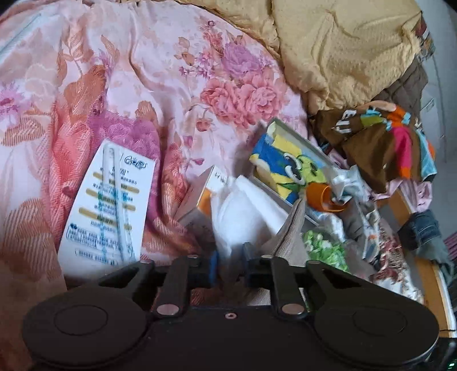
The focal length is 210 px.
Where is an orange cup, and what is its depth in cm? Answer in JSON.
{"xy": [323, 196], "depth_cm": 34.8}
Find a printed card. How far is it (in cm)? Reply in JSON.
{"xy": [108, 208], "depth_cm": 12.4}
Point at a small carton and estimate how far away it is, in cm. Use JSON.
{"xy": [197, 199], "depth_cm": 17.2}
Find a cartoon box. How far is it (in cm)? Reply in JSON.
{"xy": [288, 171], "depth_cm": 43.2}
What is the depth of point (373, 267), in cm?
35.0
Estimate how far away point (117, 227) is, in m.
0.122
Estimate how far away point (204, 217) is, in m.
0.167
